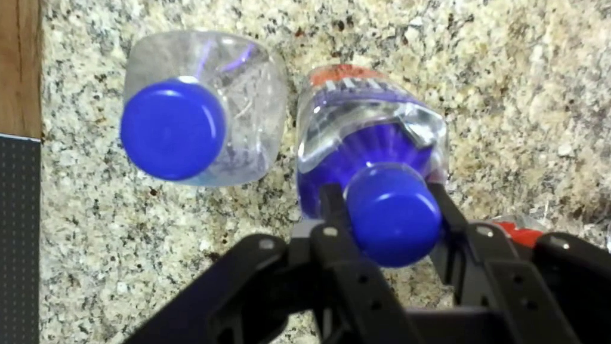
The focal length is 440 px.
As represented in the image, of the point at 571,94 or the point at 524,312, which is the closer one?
the point at 524,312

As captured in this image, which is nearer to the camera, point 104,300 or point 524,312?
point 524,312

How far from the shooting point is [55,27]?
0.29m

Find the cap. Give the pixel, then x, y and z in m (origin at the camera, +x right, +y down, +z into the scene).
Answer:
(395,223), at (0.027, 0.016, 0.134)

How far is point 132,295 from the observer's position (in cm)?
34.1

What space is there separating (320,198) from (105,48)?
0.21 meters

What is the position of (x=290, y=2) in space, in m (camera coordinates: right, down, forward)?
(-0.010, -0.112, 0.290)

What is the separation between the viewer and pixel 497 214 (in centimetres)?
33.4

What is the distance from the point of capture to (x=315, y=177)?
16.8 cm

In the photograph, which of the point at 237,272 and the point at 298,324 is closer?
the point at 237,272

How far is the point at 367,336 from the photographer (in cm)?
7.7

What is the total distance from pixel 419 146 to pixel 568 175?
0.23 m

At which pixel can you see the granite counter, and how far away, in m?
[530,64], 0.306 m

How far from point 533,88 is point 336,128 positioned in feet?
0.70

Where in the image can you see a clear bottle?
(249, 130)

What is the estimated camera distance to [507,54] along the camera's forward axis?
0.30 m

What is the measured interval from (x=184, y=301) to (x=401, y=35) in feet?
0.83

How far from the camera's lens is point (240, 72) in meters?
0.17

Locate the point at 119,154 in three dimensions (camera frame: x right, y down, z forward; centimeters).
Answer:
(-13.3, -1.2, 31.3)

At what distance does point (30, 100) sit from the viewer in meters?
1.15

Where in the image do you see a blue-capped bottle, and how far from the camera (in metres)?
(369, 112), 0.165 metres
